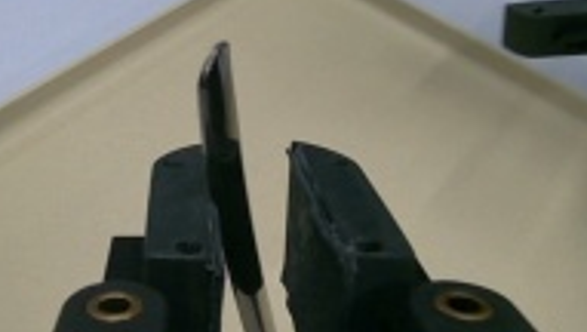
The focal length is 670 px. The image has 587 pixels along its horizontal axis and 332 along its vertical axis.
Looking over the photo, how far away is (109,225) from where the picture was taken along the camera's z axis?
0.24m

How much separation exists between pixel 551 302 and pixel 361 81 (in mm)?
131

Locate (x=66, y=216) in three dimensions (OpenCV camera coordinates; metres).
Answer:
(-0.085, 0.019, 0.239)

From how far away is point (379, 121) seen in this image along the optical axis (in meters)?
0.32

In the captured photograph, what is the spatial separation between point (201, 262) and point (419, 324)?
0.02 m

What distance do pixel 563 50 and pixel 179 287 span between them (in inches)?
9.44

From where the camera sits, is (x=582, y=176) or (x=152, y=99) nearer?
(x=152, y=99)

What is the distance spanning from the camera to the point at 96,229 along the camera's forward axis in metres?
0.24

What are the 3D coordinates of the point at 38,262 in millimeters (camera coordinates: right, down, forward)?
(-89, 34, 223)

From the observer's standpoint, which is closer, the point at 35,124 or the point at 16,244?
the point at 16,244

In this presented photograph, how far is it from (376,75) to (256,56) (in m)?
0.06

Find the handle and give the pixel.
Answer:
(222, 142)

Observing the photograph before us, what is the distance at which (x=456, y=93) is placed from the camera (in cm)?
35.0

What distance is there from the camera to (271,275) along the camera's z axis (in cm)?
24.8

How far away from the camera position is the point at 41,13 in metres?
0.31

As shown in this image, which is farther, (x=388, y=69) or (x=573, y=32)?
(x=388, y=69)

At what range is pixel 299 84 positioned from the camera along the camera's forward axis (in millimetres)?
325

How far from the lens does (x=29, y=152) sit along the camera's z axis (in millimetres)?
253
